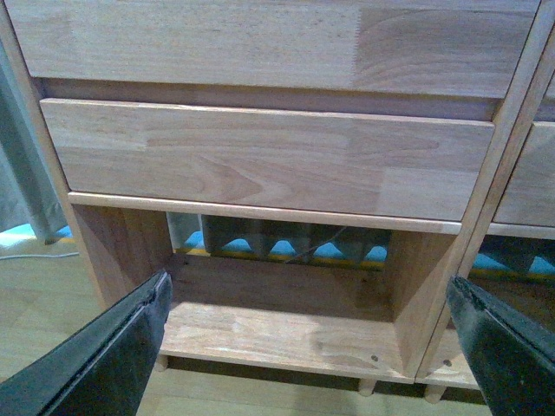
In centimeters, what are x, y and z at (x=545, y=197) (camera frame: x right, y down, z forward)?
(33.4, -2.0, 42.6)

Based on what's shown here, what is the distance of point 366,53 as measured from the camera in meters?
0.36

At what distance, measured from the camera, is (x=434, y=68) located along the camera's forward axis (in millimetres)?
356

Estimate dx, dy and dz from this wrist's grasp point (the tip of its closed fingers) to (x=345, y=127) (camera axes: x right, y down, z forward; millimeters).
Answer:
(70, -120, 299)

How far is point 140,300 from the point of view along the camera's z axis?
0.08 m

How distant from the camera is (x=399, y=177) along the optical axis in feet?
1.41

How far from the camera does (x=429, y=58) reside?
352 millimetres

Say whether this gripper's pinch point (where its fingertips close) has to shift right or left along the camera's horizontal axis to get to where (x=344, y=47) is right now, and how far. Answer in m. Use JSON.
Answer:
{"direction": "right", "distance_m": 0.061}

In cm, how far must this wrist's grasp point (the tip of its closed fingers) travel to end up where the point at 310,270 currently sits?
82.4

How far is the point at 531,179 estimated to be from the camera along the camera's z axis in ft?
1.36

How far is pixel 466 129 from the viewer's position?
0.39m

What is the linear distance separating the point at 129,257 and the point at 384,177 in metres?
0.54

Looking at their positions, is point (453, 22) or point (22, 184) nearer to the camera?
point (453, 22)

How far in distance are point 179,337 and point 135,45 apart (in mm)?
561

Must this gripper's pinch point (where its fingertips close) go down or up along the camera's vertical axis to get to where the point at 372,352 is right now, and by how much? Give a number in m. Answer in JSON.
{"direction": "down", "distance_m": 0.261}

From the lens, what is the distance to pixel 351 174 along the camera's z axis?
0.43 metres

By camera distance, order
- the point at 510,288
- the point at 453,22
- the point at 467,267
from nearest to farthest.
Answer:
the point at 453,22, the point at 467,267, the point at 510,288

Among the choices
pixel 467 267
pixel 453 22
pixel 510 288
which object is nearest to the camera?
pixel 453 22

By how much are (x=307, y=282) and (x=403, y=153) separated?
527 mm

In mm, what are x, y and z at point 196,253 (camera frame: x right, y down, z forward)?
(-239, 121, 1026)

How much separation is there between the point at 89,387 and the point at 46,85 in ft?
1.60

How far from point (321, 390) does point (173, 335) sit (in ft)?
1.11

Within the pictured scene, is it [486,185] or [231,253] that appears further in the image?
[231,253]

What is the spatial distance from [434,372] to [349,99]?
1.833 feet

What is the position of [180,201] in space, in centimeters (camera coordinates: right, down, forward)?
(-13.6, -1.6, 48.8)

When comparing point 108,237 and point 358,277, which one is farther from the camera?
point 358,277

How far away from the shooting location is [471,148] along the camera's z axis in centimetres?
39.8
